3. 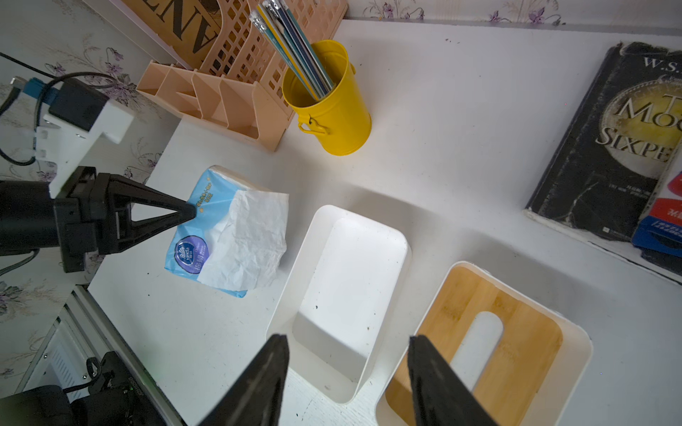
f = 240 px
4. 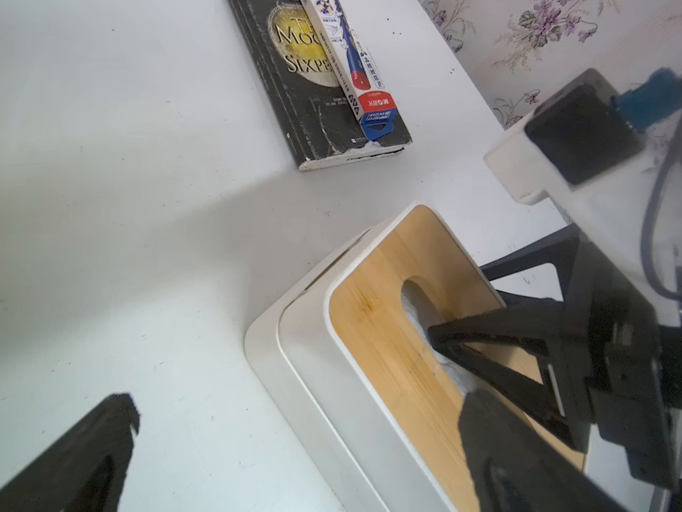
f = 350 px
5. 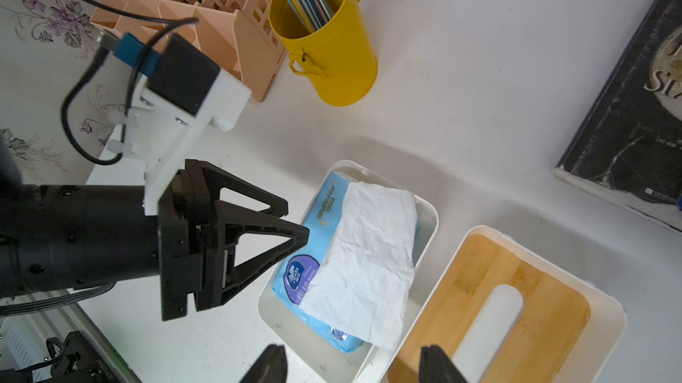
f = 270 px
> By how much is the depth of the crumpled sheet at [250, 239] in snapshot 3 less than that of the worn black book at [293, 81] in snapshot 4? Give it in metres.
0.072 m
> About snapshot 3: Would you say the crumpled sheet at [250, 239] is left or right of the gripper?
left
